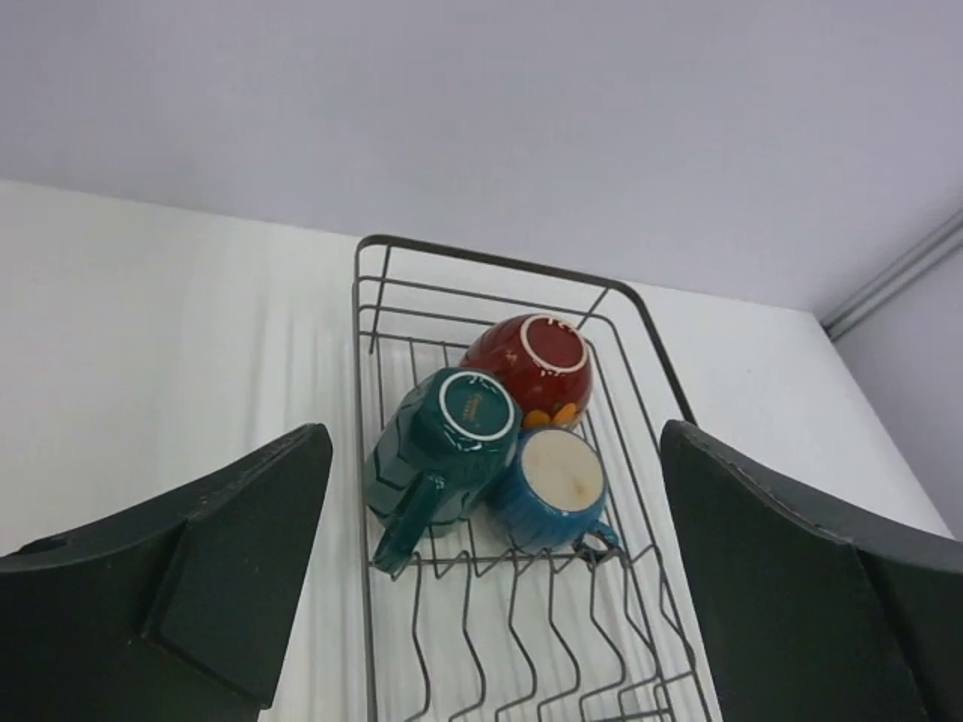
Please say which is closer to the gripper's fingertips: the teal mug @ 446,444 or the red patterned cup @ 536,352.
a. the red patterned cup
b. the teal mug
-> b. the teal mug
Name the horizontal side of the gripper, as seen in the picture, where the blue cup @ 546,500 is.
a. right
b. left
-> a. right
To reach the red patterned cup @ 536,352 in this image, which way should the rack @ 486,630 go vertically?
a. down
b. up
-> b. up
